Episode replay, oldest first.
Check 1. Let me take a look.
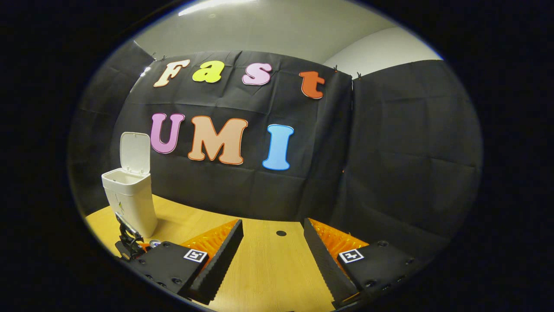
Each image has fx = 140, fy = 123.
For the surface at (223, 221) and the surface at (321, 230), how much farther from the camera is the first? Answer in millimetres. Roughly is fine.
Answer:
560
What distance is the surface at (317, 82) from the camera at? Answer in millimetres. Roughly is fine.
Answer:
804
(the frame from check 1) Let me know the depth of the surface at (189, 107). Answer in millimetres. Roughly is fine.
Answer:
686
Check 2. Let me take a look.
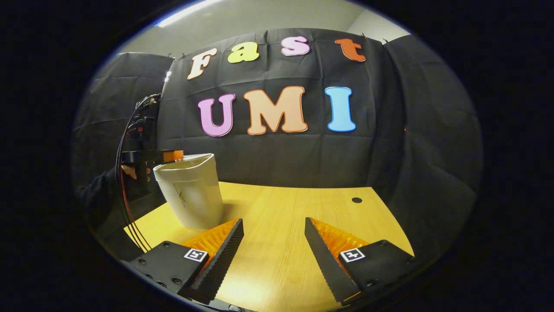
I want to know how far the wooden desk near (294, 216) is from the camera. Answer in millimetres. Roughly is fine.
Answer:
511
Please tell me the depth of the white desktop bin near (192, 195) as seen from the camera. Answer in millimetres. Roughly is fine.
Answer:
369
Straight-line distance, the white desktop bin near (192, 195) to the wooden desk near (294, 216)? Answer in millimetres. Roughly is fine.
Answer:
370
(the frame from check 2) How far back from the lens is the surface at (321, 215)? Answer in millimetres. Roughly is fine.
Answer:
506
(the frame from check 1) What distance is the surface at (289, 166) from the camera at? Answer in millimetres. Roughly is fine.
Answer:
810
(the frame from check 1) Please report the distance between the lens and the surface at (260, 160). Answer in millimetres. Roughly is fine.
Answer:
781
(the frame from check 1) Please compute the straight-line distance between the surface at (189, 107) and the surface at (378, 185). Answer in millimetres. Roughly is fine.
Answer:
1229
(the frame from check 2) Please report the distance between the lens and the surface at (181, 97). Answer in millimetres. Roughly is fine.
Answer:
781
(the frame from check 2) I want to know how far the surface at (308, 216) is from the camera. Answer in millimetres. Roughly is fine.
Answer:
507
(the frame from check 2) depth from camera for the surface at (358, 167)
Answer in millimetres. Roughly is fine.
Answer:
708
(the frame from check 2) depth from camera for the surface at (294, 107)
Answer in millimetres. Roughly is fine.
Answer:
687
